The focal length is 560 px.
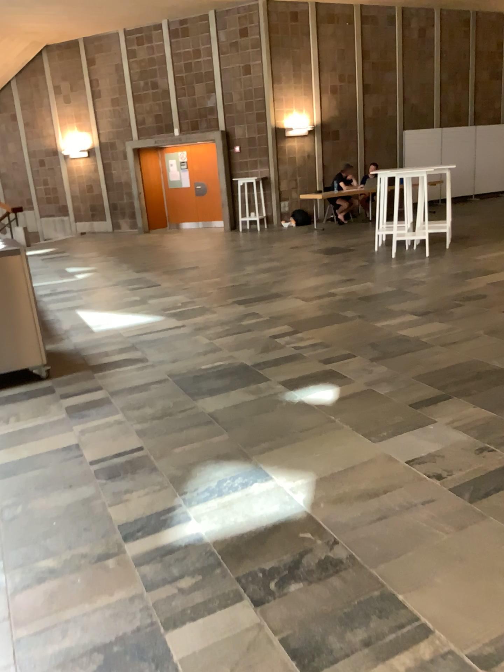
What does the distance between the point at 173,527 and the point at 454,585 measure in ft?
3.70

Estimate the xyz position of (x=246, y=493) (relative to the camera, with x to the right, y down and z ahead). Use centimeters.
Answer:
(-2, 76, 258)

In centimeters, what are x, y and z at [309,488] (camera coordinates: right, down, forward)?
(27, 74, 258)

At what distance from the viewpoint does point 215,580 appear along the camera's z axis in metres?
2.06

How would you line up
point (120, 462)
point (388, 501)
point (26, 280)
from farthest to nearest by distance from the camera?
point (26, 280) → point (120, 462) → point (388, 501)

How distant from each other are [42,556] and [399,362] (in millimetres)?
2672

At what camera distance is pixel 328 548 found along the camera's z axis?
85.5 inches

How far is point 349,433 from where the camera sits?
3.07 m

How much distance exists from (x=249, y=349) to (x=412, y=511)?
7.87 feet

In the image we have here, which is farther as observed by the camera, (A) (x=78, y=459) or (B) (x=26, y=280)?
(B) (x=26, y=280)

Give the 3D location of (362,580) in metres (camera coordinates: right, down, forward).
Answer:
(0.40, 0.90, 2.00)

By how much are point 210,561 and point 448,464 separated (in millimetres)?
1230

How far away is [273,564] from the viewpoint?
2.11 m

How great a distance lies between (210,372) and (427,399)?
1574mm

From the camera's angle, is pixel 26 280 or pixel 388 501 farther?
pixel 26 280

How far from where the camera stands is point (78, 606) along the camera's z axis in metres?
1.99

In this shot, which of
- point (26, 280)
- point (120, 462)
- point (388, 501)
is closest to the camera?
point (388, 501)

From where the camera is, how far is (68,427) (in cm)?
343

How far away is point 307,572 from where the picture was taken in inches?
81.0

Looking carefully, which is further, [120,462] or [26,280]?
[26,280]

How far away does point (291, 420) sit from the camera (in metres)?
3.30

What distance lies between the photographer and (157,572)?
6.97ft

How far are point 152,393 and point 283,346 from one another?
4.01 feet
